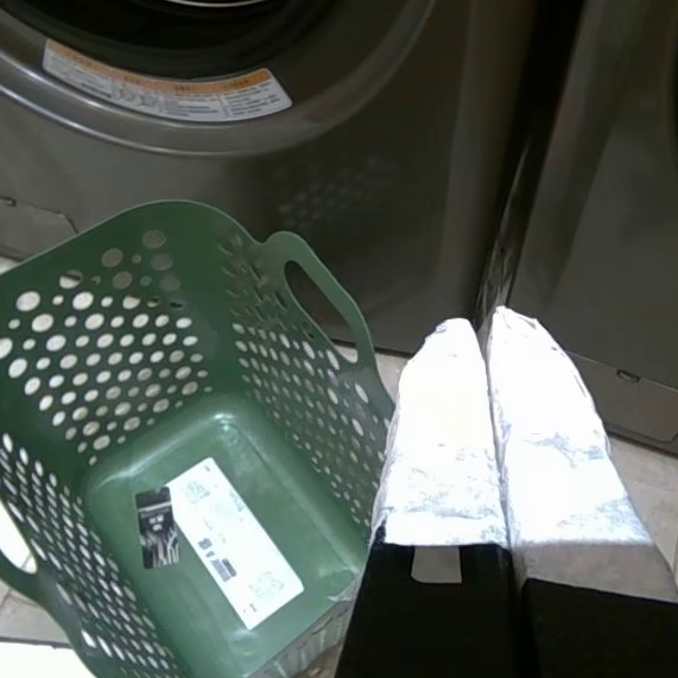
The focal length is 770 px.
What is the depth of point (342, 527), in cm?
84.4
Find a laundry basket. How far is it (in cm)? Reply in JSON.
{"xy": [160, 412], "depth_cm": 88.1}
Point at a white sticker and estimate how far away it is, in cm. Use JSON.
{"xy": [255, 578], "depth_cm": 82.9}
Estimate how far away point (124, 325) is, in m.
0.756
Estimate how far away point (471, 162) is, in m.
0.683
